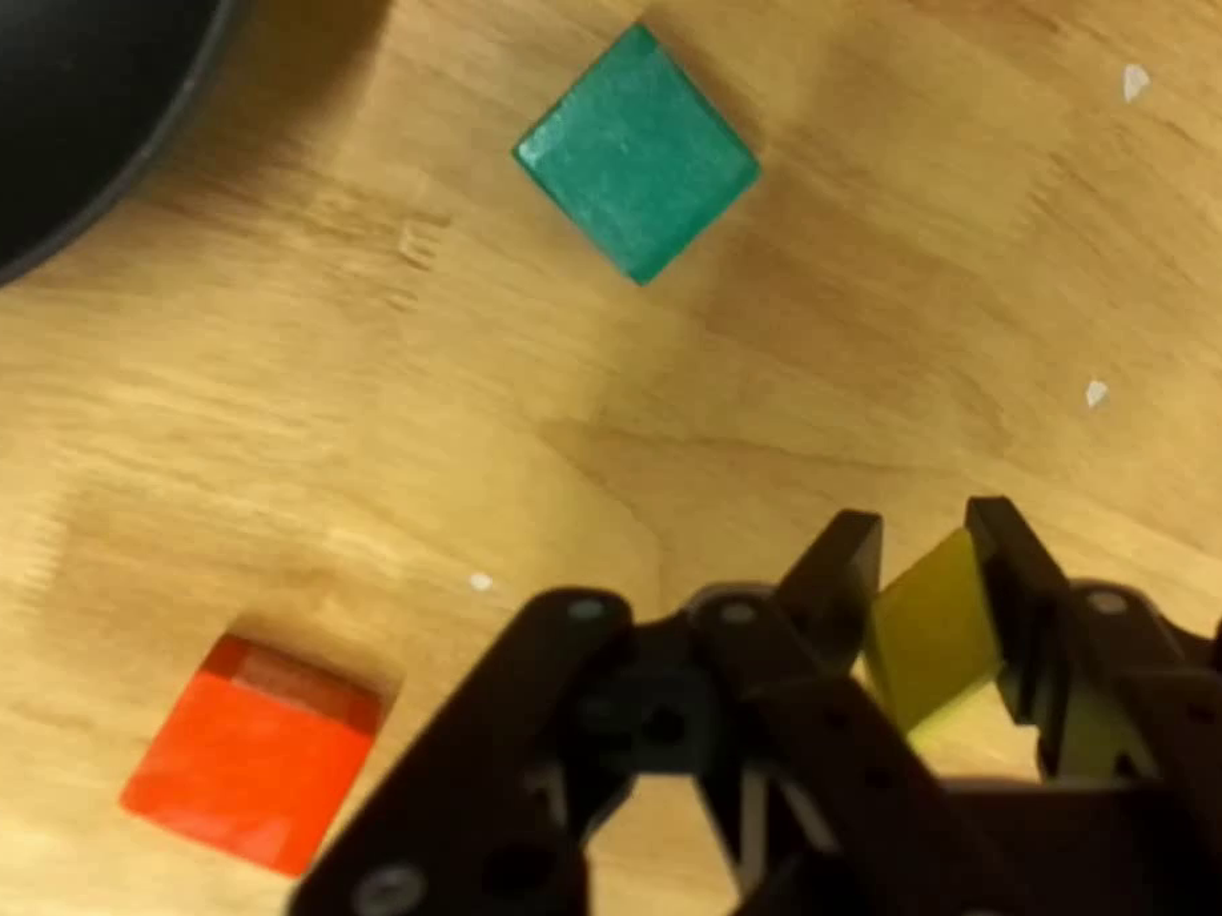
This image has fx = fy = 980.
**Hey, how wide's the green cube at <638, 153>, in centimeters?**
Something like 3 centimeters.

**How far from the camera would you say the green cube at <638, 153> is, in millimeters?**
About 178 millimeters from the camera.

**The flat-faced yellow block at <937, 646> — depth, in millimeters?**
Estimated at 152 millimeters.

